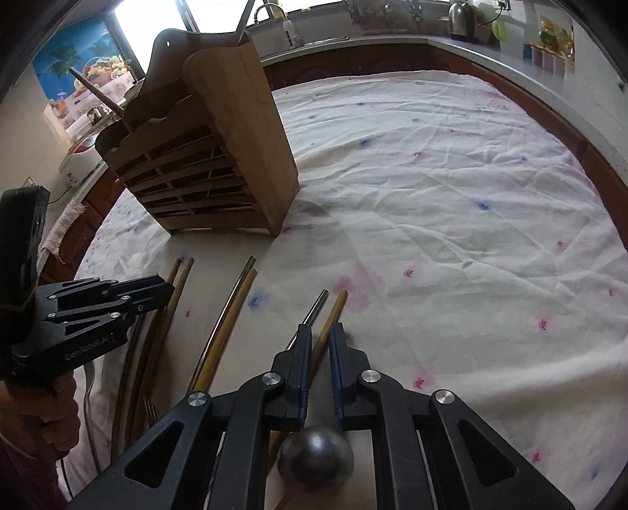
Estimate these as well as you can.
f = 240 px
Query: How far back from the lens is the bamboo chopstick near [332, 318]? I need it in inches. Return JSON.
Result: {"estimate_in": 5}
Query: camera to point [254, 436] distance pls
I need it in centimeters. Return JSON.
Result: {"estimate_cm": 5}
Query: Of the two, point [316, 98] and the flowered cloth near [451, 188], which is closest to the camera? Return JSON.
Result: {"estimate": "flowered cloth near [451, 188]"}
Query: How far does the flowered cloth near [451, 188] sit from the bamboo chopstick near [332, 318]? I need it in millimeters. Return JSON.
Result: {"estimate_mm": 133}
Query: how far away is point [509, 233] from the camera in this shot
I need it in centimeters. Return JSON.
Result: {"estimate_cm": 13}
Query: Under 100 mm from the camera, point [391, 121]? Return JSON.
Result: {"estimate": false}
